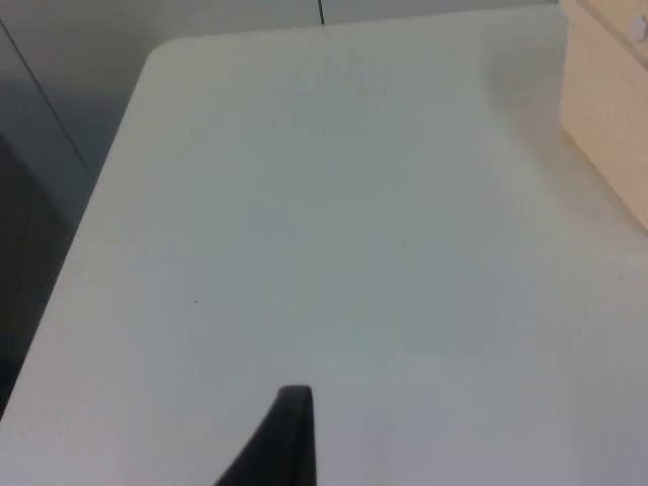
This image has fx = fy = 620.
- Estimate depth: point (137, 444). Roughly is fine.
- About 404 mm.
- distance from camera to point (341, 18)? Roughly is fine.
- About 751 mm.
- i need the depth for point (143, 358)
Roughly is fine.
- About 449 mm.
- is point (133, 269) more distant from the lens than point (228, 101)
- No.
